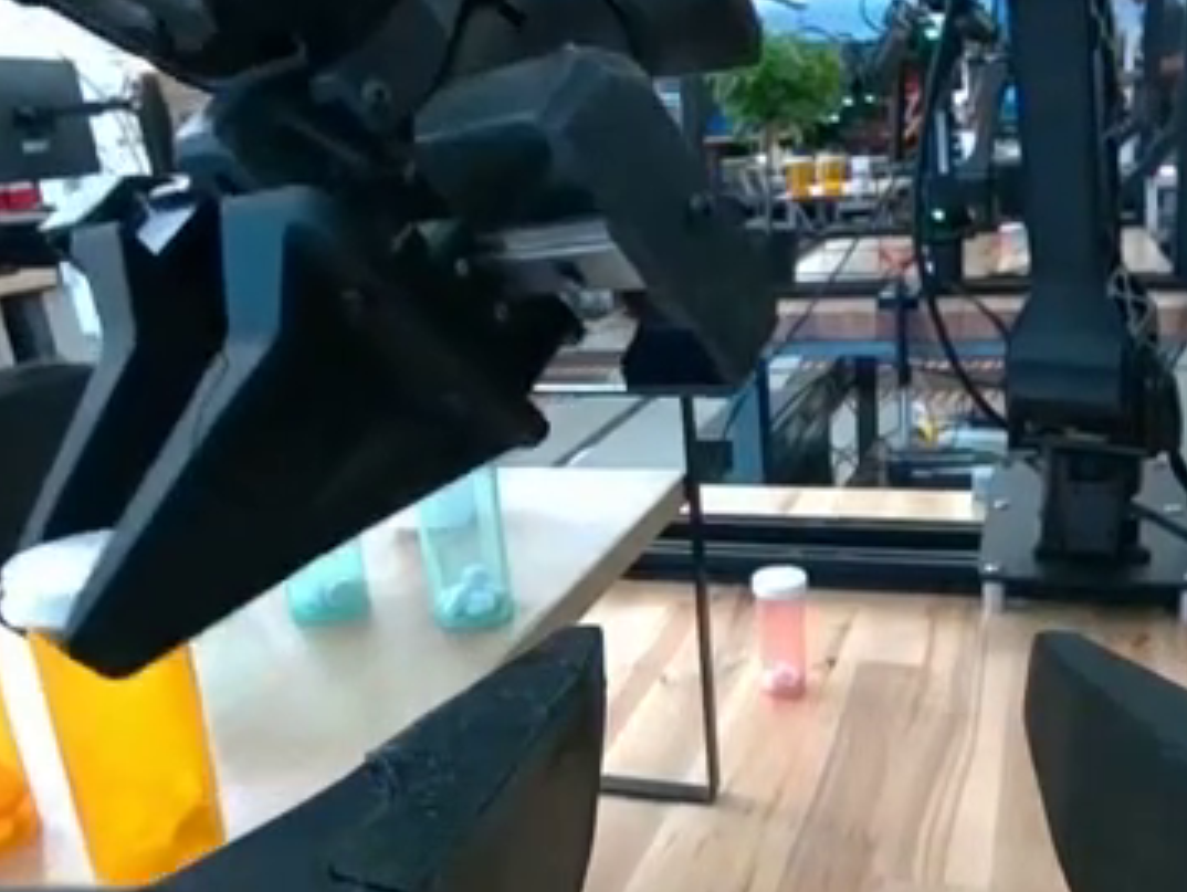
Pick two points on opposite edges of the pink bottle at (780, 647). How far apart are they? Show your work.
Real span ≈ 6.7 cm
Endpoints: (780, 568), (780, 698)
Apparent span = 698 - 568 = 130 px
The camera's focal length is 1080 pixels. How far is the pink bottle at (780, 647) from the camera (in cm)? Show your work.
Distance from the camera = focal length × real span / apparent span = 1080 × 6.7 / 130 = 55.7 cm
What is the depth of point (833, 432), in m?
2.411
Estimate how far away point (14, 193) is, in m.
3.674
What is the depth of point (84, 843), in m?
0.194
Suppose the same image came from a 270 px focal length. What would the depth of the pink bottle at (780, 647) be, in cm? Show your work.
Distance from the camera = focal length × real span / apparent span = 270 × 6.7 / 130 = 13.9 cm
